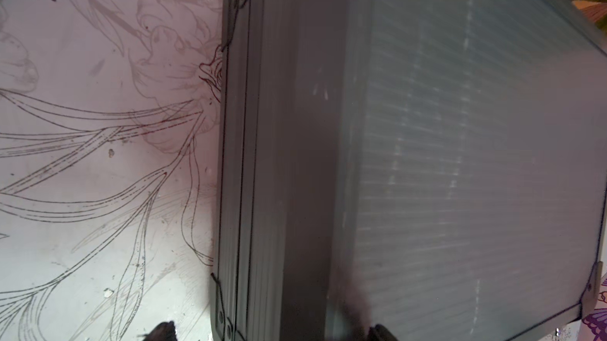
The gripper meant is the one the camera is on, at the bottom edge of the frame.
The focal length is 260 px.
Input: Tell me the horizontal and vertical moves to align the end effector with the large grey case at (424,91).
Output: 5.7cm right / 7.6cm up
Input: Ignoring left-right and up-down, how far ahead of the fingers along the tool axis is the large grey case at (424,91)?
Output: roughly 4.0cm
